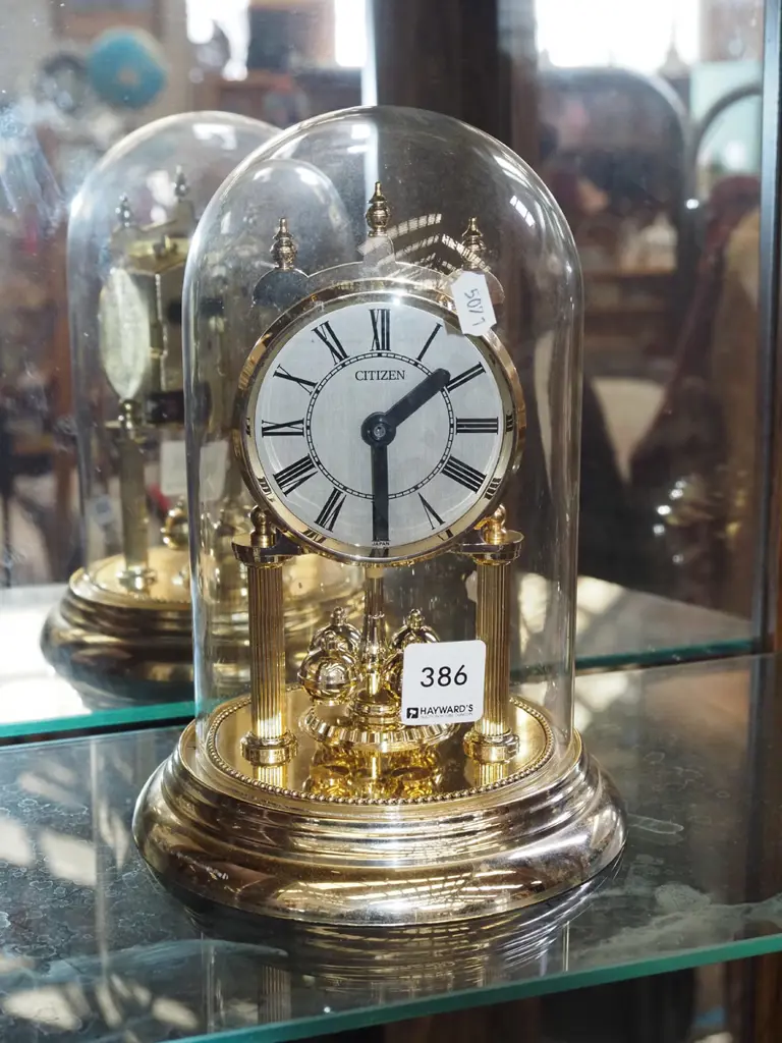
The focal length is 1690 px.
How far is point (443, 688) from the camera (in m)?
0.487
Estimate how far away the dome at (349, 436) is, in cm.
53.0
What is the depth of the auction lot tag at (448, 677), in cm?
48.8
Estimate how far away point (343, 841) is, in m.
0.542
